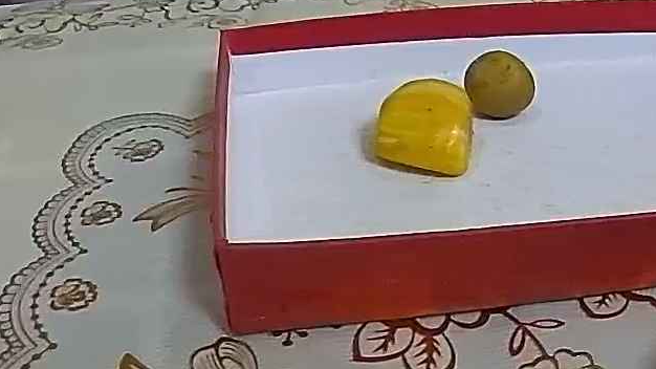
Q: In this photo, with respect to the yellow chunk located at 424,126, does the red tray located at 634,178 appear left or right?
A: Right
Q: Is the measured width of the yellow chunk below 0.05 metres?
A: Yep
